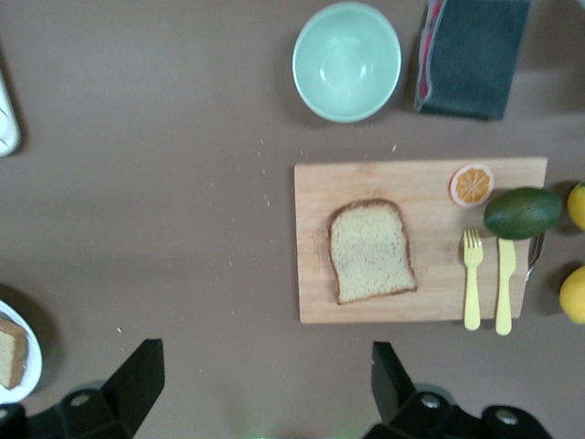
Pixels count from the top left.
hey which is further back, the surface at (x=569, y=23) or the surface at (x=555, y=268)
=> The surface at (x=555, y=268)
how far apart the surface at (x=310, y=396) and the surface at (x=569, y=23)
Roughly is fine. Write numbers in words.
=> Sixty-three centimetres
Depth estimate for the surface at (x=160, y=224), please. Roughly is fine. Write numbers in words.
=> Fifty-one centimetres
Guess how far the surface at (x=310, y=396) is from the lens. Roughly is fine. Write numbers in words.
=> Fifty-nine centimetres
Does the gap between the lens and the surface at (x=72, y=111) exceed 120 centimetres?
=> No
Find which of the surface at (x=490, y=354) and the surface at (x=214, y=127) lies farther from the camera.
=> The surface at (x=490, y=354)
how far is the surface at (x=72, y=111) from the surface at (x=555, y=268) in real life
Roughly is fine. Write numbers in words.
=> Seventy centimetres
